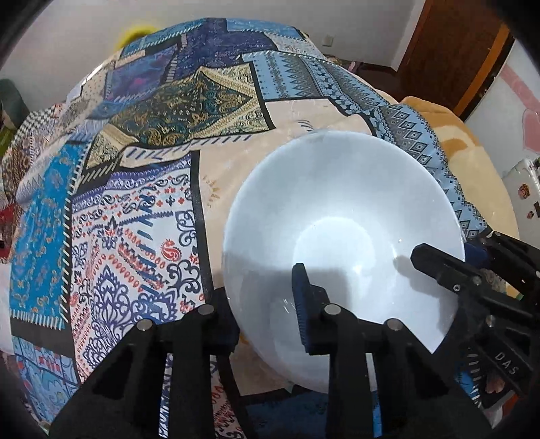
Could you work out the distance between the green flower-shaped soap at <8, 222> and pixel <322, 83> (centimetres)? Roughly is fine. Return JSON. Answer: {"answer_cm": null}
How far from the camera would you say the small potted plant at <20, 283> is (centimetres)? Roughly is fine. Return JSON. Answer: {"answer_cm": null}
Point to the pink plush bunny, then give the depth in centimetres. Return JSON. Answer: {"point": null, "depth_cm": null}
